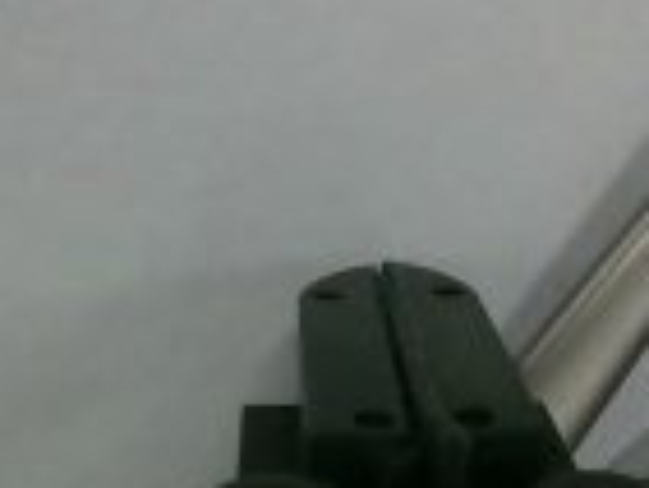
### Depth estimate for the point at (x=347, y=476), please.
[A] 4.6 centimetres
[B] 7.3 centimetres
[B]

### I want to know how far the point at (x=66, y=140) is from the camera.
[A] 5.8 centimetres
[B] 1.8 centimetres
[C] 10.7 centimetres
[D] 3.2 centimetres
[C]

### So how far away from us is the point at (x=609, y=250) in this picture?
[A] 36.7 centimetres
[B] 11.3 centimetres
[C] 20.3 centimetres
[B]

